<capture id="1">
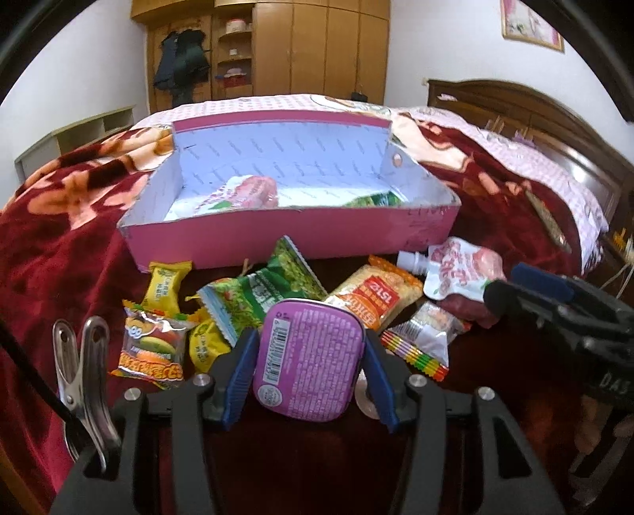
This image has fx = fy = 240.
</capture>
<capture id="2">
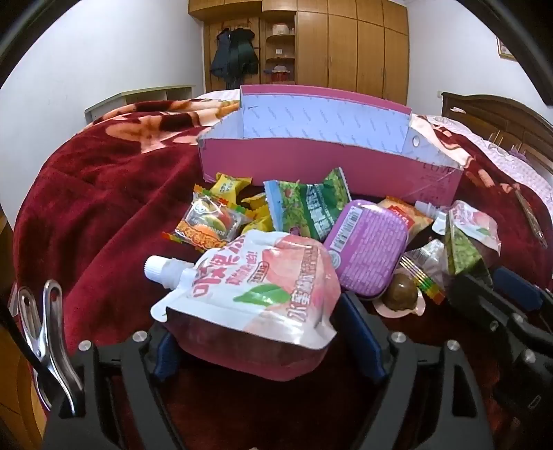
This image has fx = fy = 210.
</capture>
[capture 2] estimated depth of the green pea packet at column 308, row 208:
6 inches.
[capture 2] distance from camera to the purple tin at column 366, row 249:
5 inches.
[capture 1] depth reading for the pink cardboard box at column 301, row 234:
7 inches.
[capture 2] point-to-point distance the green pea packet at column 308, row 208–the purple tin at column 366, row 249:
2 inches.
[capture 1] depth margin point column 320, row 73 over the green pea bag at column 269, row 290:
77 inches.
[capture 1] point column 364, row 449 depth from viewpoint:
4 inches.
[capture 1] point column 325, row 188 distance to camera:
11 inches.
